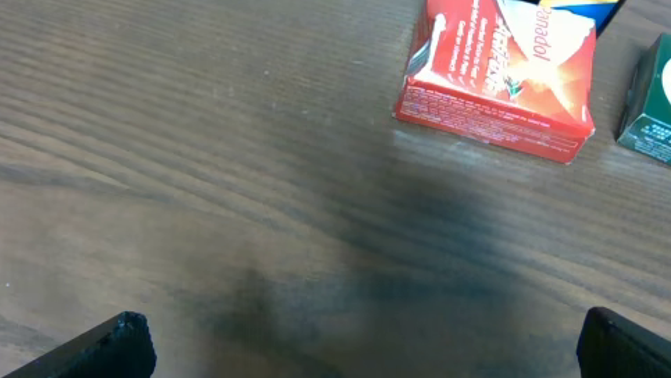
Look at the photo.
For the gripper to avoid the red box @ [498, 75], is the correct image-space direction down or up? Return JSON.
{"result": "down"}
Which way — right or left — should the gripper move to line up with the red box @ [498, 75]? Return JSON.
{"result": "right"}
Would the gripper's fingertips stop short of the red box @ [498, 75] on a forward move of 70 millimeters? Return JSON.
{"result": true}
